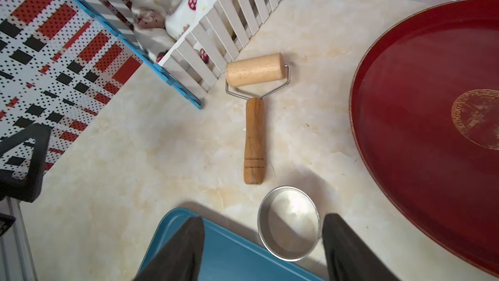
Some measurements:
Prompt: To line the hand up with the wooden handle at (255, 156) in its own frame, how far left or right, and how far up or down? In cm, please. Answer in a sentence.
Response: The gripper should go 0.8 cm to the left and 8.1 cm down.

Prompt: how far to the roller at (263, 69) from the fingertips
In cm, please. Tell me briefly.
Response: The gap is 25.5 cm.

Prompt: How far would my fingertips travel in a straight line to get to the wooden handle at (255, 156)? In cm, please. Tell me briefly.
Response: The fingertips are 18.1 cm from the wooden handle at (255, 156).

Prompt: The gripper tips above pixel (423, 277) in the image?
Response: Yes.

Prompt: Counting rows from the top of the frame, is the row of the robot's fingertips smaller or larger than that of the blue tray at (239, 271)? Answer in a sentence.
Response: The row number is smaller for the robot's fingertips.

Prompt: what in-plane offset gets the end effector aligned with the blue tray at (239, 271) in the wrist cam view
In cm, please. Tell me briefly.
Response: 2.7 cm to the left and 18.1 cm down, roughly.

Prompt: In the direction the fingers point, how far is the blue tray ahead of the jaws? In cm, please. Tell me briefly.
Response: 7.8 cm forward.

